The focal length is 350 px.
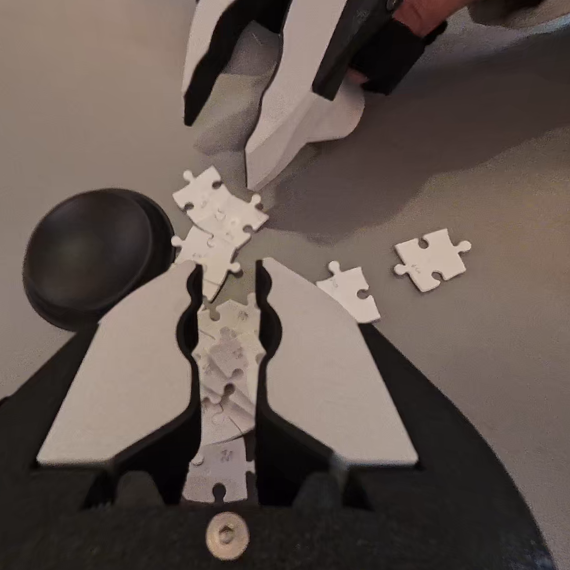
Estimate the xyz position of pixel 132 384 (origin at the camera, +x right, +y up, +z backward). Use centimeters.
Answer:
(-3.3, -2.1, -7.2)

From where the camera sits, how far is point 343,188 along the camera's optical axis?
0.697ft

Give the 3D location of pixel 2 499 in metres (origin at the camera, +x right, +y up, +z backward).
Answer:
(-0.045, -0.034, -0.050)

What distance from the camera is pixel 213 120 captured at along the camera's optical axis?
230 millimetres

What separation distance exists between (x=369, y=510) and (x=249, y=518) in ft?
0.067

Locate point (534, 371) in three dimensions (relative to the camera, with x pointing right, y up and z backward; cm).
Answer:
(11.0, -3.9, -17.9)

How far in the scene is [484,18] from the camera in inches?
8.74

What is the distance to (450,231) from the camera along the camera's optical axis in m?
0.204

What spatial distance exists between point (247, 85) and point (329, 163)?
84 millimetres

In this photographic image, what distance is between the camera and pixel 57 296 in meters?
0.169

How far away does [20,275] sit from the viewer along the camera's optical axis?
0.187 metres

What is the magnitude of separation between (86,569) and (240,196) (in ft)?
0.624

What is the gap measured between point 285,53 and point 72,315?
16.0 centimetres

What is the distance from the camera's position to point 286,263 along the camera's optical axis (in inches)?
7.66

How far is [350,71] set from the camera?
0.168 metres

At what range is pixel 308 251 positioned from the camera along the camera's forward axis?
19.8 cm
